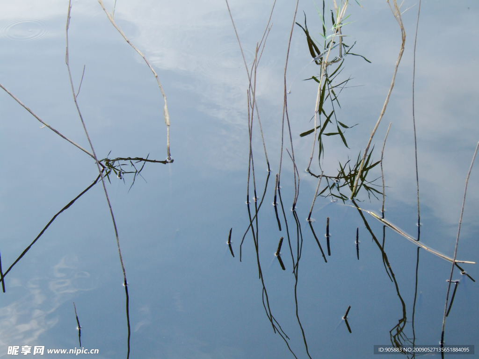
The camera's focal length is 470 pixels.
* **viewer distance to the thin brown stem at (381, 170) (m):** 1.49
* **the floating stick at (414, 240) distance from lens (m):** 1.49
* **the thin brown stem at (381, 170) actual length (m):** 0.31
